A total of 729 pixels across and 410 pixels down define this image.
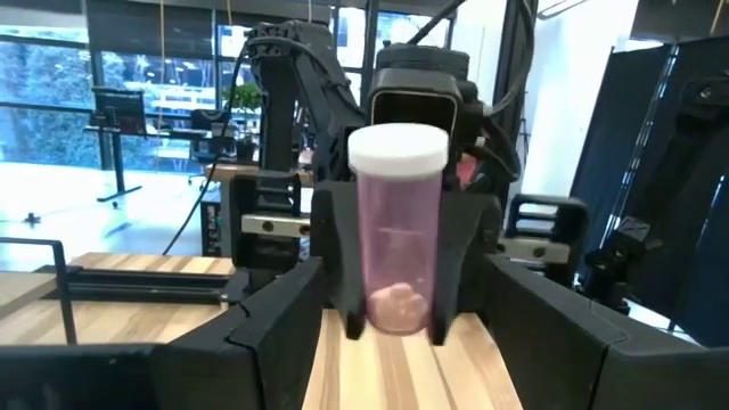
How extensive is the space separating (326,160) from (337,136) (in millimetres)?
25

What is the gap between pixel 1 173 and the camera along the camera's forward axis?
388.8 centimetres

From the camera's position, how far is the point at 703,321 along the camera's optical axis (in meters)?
2.160

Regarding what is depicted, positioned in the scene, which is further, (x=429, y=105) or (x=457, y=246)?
(x=429, y=105)

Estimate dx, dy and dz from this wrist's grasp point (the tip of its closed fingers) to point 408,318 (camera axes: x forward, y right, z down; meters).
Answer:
(0.008, 0.003, 0.016)

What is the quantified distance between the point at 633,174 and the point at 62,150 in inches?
211.41

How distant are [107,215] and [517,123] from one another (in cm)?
370.4

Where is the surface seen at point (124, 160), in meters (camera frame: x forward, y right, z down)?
(3.913, -2.609, -0.522)

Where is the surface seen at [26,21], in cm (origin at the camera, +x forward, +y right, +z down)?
(368.3, -343.5, -188.7)

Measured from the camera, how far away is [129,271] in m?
0.644

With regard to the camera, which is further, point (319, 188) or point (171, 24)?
point (171, 24)

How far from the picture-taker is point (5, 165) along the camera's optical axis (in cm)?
395.7

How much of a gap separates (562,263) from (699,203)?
107.35 inches

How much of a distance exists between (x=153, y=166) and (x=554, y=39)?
439.8 centimetres

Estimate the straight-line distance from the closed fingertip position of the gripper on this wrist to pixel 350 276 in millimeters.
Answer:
35

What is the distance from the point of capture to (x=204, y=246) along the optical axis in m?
2.474

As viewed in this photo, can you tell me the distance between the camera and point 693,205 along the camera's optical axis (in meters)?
2.206

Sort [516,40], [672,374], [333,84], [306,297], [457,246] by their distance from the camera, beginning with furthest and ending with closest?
[516,40], [333,84], [457,246], [306,297], [672,374]

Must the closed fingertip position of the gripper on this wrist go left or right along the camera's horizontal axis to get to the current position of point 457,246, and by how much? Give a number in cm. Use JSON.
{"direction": "right", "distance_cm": 2.7}

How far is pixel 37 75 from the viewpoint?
148.79 inches

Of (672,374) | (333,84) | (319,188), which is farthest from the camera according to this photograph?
(333,84)

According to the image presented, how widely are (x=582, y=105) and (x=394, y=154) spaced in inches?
154.71

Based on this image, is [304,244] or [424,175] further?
[304,244]

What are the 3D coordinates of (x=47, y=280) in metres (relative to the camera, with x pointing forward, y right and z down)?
(0.337, -0.297, 0.067)

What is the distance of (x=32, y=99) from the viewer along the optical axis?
12.541 feet

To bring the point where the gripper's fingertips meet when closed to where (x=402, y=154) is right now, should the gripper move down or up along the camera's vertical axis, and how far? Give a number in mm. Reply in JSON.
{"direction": "up", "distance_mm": 33}

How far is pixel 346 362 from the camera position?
489mm
